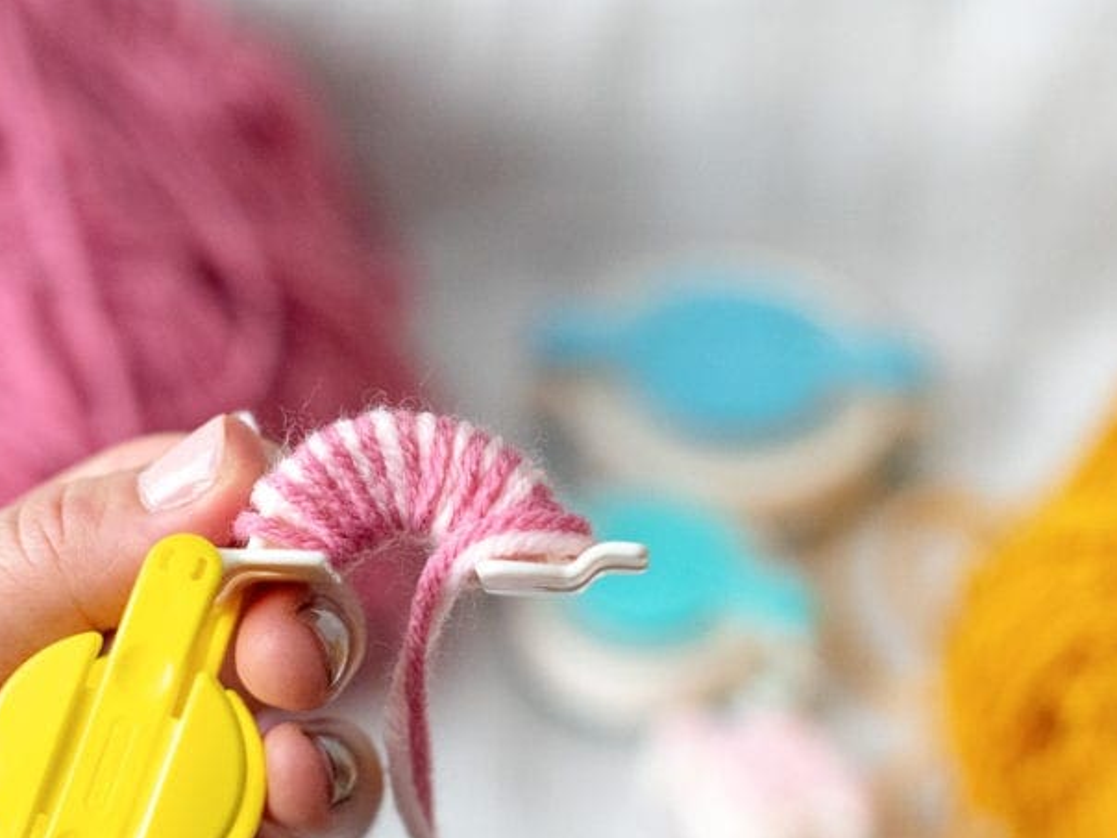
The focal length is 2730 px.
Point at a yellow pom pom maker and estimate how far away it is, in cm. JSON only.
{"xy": [130, 763], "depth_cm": 34.0}
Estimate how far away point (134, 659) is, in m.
0.343
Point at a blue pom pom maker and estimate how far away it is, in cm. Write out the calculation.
Position in the image: (731, 391)
Endpoints: (542, 372), (918, 409)
Size in pixels = sqrt((918 - 542)**2 + (409 - 372)**2) = 378 px
True size ~ 8.7 cm
Distance from the camera = focal length * true size / size in pixels = 2730 * 8.7 / 378 = 62.8 cm
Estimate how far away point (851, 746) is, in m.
0.580
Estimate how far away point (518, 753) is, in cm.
57.2
